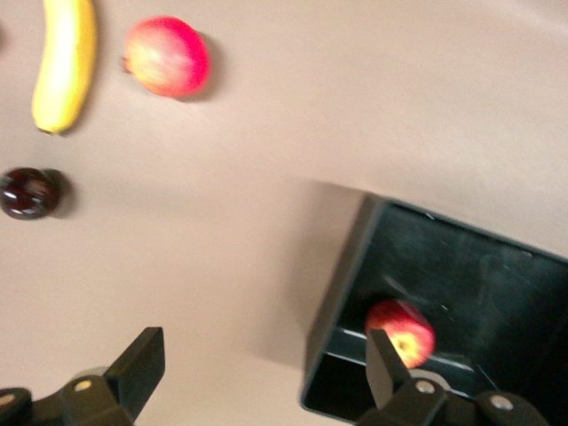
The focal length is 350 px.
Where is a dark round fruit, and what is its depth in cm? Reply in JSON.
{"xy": [29, 193], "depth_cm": 37.3}
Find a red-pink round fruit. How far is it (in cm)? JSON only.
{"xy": [166, 56], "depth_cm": 31.8}
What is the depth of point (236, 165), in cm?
40.7
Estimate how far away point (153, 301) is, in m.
0.452
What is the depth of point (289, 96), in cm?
38.7
